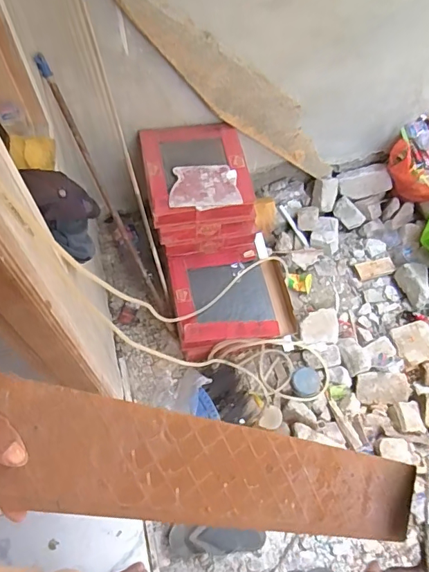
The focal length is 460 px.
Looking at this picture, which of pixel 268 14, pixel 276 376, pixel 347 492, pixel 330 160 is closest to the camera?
pixel 347 492

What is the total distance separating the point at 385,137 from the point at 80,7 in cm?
108.6

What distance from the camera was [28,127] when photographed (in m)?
1.119

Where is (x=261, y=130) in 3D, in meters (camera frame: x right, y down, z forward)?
(0.150, -0.496, 1.524)

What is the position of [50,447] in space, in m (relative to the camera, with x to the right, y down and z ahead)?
(-0.123, 0.121, 0.340)

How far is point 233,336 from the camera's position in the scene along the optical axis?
4.641ft

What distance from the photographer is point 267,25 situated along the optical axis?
49.21 inches

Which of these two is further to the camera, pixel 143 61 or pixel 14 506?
pixel 143 61

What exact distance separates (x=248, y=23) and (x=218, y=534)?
4.372 feet

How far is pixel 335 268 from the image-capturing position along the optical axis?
5.616ft

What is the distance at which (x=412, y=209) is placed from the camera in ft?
5.828

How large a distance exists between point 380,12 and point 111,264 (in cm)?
111.1

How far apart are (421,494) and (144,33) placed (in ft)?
4.774

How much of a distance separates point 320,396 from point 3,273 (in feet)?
3.628

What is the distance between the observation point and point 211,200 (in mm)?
1342

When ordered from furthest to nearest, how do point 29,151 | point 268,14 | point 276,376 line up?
point 276,376 > point 268,14 > point 29,151

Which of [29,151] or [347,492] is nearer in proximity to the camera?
[347,492]

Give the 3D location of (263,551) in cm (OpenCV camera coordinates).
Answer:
(13.2, 71.9, 121.0)

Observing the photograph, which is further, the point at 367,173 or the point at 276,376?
the point at 367,173

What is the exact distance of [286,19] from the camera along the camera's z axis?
1.250 meters

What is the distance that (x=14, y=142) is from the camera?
3.378ft

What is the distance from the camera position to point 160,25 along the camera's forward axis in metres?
1.171

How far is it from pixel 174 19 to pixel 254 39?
0.757 feet
